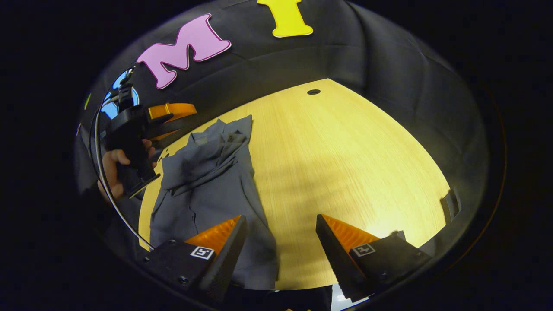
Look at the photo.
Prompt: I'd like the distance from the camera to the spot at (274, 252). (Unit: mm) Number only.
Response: 179

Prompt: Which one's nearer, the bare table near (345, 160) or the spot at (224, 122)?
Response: bare table near (345, 160)

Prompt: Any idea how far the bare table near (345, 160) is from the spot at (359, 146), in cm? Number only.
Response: 5

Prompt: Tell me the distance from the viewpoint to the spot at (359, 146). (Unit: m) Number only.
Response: 0.26

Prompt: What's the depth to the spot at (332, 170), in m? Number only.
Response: 0.25

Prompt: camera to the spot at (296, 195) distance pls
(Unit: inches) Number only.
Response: 10

